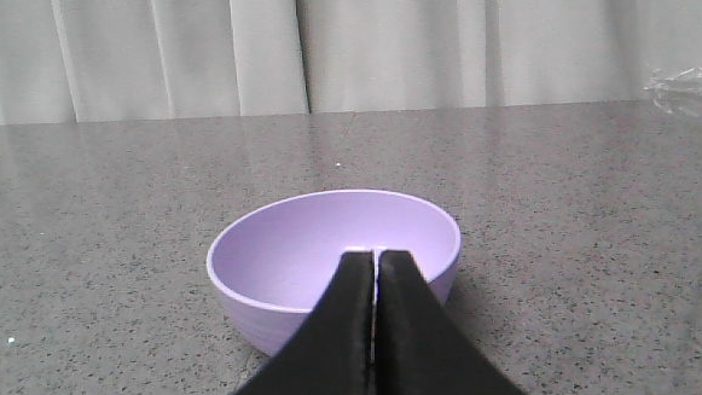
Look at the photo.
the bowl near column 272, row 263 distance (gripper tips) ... 24.4 centimeters.
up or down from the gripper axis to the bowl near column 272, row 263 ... Down.
